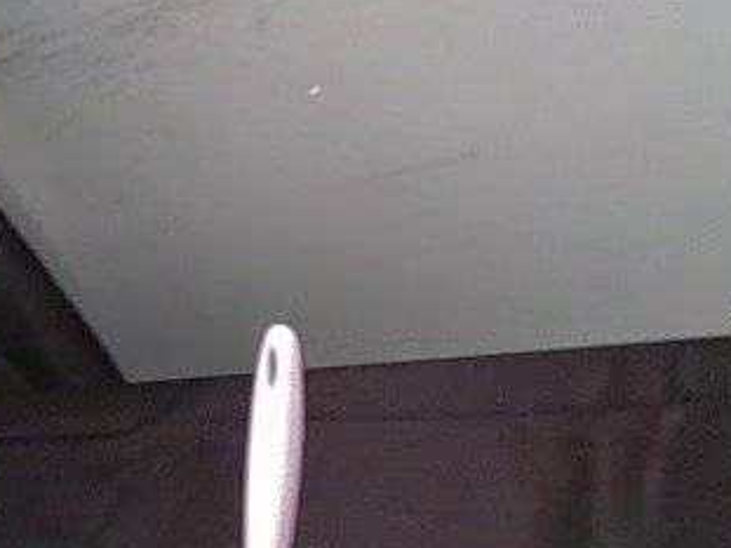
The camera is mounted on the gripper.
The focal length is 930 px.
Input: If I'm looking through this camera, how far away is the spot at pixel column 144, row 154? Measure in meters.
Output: 0.853 meters or so.
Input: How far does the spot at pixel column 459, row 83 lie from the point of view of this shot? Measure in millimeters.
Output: About 715 millimeters from the camera.
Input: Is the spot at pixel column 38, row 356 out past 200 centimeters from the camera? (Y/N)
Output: N.
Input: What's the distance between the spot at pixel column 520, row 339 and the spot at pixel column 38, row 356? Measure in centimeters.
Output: Estimated: 52.0 centimeters.
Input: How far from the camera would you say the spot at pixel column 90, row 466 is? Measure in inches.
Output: Somewhere near 20.7 inches.
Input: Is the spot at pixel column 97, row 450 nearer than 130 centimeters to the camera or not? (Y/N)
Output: Y.
